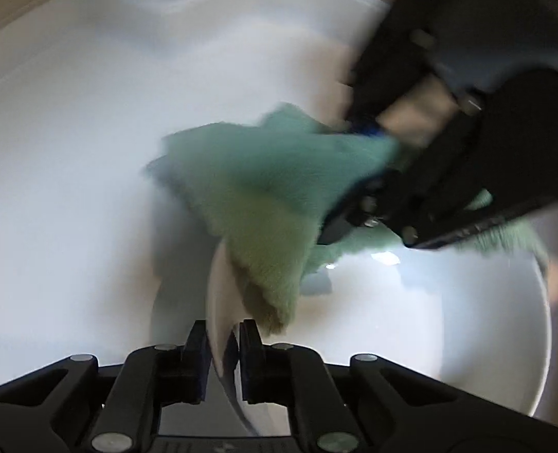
far object the point at (300, 447) vs the point at (133, 367): the point at (133, 367)
the point at (106, 438) compared to the point at (368, 331), nearer: the point at (106, 438)
lens-to-point at (194, 386) distance: 96 millimeters
